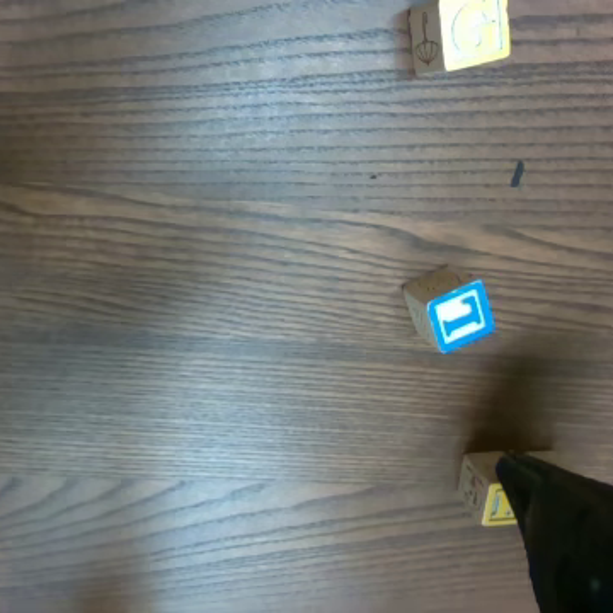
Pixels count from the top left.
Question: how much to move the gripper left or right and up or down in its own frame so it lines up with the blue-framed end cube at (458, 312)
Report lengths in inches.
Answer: right: 4.5 in, down: 2.0 in

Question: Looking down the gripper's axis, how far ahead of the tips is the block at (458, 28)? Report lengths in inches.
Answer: 7.5 in

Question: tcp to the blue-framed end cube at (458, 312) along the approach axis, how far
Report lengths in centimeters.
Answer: 17.5 cm

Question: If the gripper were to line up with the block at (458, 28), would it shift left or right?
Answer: right

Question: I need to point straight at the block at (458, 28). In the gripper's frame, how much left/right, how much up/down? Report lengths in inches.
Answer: right: 3.8 in, up: 3.0 in

